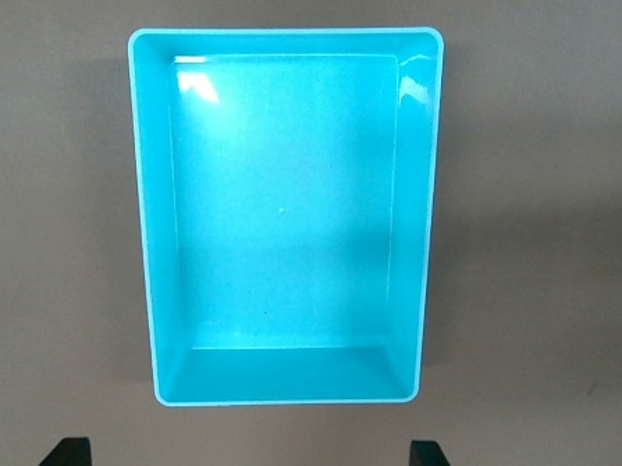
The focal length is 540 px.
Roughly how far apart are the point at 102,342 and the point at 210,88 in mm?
291

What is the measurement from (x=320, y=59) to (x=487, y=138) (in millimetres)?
183

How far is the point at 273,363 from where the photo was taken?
1.813 ft

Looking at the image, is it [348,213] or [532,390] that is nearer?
[348,213]

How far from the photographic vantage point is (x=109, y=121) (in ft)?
1.700

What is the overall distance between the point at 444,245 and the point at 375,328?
0.380 feet

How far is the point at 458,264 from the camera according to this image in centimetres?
57.8

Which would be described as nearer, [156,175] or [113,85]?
[156,175]

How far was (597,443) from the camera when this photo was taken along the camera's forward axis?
25.22 inches

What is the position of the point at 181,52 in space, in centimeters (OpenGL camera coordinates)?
(-11.8, 16.4, -49.5)

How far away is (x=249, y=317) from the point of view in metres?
0.574

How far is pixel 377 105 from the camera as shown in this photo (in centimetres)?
53.7

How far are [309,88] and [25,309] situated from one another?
0.373 m

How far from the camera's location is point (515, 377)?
0.613 m

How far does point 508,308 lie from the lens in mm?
593

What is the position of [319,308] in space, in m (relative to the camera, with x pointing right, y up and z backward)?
(0.009, -0.081, -0.577)

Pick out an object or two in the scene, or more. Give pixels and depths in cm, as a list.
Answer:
- bin [150, 205]: 45.9 cm

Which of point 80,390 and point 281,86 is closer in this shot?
point 281,86
